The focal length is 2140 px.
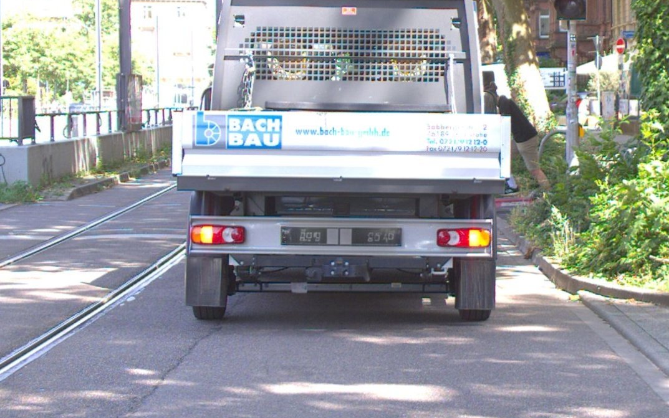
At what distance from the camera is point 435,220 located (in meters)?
14.3

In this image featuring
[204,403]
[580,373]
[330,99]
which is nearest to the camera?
[204,403]

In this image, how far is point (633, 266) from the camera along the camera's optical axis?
1639 centimetres

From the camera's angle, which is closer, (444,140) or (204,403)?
(204,403)

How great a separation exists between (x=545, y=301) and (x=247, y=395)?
5628 millimetres

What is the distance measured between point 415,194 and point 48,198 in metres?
17.6

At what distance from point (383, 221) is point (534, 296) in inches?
64.1

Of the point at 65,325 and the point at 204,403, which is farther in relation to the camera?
the point at 65,325

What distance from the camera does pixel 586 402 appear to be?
1076 cm

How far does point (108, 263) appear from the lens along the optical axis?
19.2 metres

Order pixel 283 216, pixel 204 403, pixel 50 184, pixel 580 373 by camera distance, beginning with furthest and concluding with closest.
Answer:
pixel 50 184, pixel 283 216, pixel 580 373, pixel 204 403

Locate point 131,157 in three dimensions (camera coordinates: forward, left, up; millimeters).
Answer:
(40965, 3881, 970)

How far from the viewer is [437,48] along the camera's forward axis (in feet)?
50.6

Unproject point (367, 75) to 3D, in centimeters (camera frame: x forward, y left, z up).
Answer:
(1540, -24, 96)

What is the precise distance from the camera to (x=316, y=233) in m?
13.3

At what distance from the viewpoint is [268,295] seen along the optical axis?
14.3 meters

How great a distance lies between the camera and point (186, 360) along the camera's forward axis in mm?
12472

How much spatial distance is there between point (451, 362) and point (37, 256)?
8962mm

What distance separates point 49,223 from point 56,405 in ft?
48.5

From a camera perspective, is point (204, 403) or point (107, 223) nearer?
point (204, 403)

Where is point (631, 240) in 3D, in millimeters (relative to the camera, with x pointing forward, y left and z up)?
(16706, -2333, -245)

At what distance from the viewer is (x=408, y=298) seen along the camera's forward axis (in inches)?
559

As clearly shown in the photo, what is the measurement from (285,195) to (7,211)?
1488 cm
